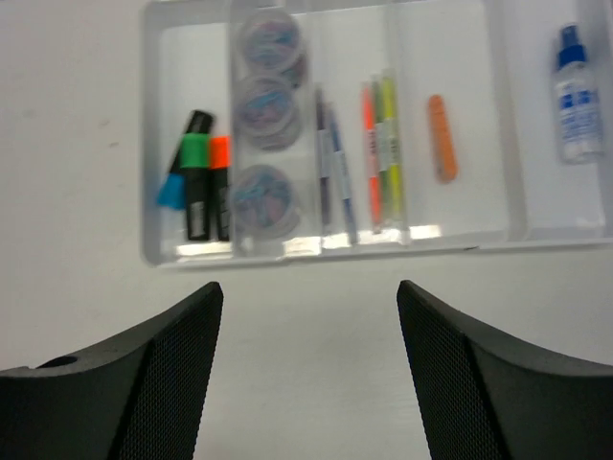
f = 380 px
Laterally, the blue-capped bottle lies away from the gripper tips by 249 millimeters to the right.
The lateral move that lines the hand up with the blue cap near (x=573, y=52) is 245 millimeters to the right.
Checking the white divided tray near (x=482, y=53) against the orange capsule, the one nearer my gripper is the orange capsule.
Along where the gripper points, the separation between its tips and the blue cap near (x=573, y=52) is 276 millimeters.
